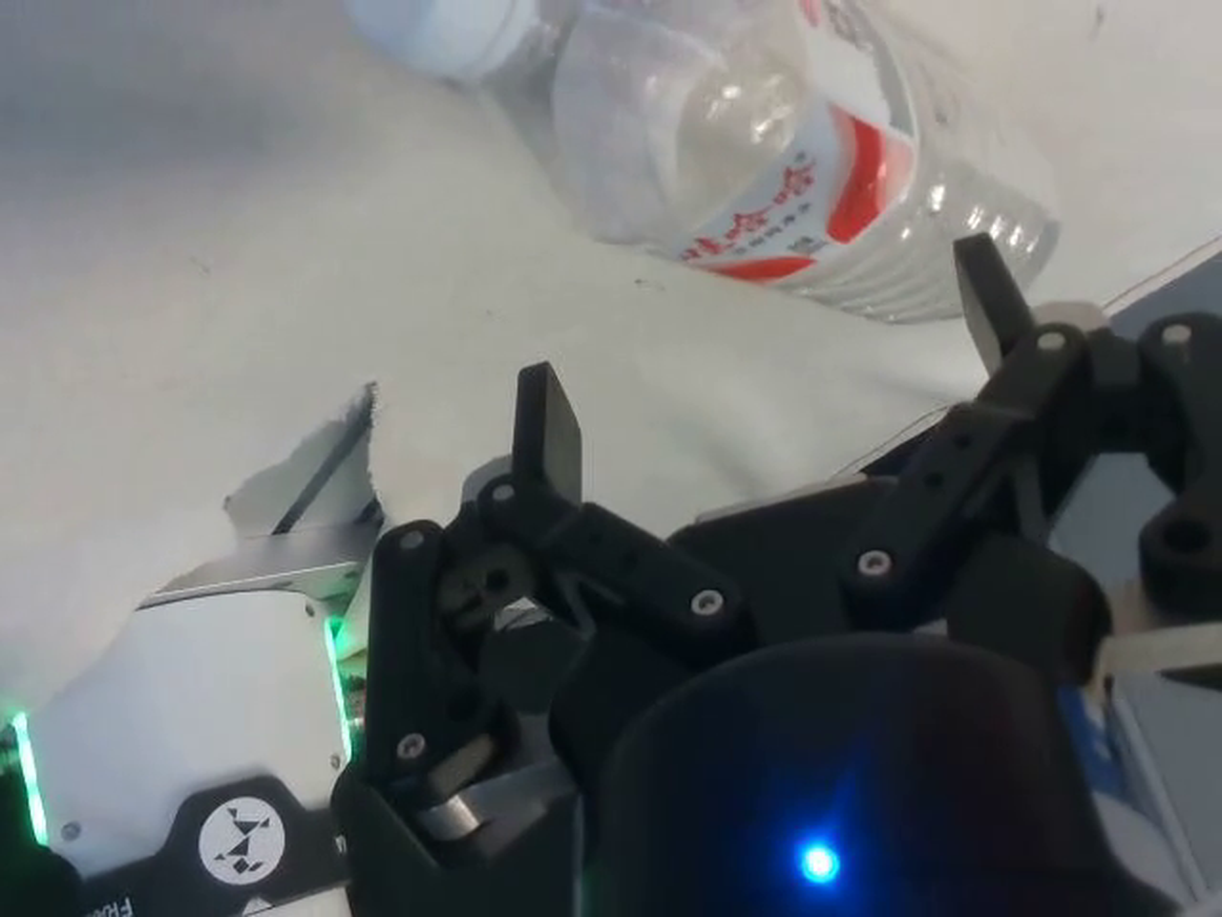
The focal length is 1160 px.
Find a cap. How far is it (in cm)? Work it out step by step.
Position in the image: (451, 39)
Edge pixels: (371, 41), (524, 41)
Size in the image = 524 - 371 = 153 px
Real size: about 2.5 cm
Distance = focal length * real size / size in the image = 1160 * 2.5 / 153 = 19.0 cm
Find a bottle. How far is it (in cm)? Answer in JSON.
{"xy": [799, 148], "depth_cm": 22.7}
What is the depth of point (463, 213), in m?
0.327
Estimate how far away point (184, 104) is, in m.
0.252
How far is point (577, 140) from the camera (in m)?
0.212
